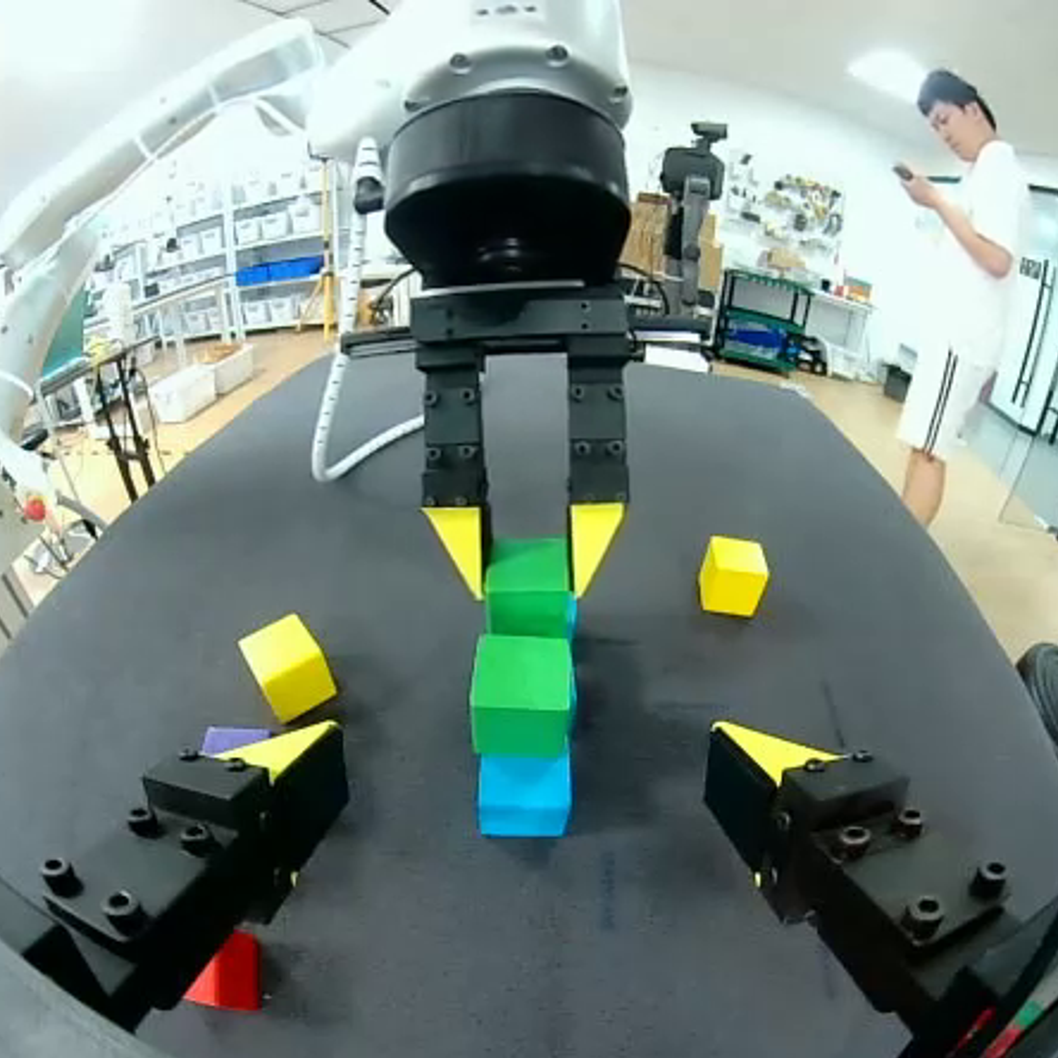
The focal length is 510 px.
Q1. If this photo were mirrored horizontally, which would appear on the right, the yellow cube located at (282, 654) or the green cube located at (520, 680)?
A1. the yellow cube

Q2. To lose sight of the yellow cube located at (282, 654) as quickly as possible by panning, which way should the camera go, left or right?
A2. right

